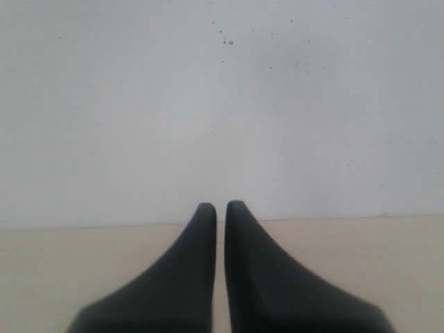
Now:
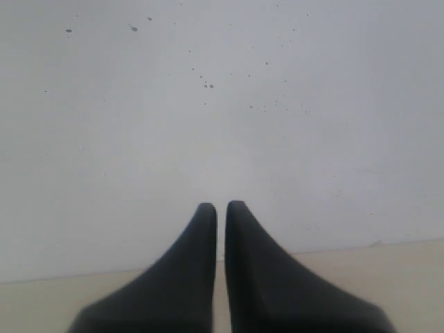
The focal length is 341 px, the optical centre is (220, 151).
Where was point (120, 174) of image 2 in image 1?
[132, 129]
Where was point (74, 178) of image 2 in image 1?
[86, 129]
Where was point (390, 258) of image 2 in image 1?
[396, 230]
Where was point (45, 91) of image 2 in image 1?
[59, 37]
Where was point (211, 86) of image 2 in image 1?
[231, 42]
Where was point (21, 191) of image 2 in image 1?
[33, 139]
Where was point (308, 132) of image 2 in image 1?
[326, 98]
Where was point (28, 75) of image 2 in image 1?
[42, 19]
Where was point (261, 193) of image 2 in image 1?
[272, 157]
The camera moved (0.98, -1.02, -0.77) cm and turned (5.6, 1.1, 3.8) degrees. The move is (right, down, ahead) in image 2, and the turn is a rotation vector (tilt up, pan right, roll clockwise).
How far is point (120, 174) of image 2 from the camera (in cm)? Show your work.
In image 1: (132, 129)
Lens distortion: small
Corrected for the turn = (132, 129) rotated by (-5.6, -1.1, -3.8) degrees = (125, 168)
Disparity in y = 168 - 174 = -6 px, too small to triangulate
Depth ≈ 57.8 cm
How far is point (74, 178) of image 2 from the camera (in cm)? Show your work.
In image 1: (86, 129)
Lens distortion: small
Corrected for the turn = (86, 129) rotated by (-5.6, -1.1, -3.8) degrees = (78, 172)
Disparity in y = 172 - 178 = -6 px, too small to triangulate
Depth ≈ 57.5 cm
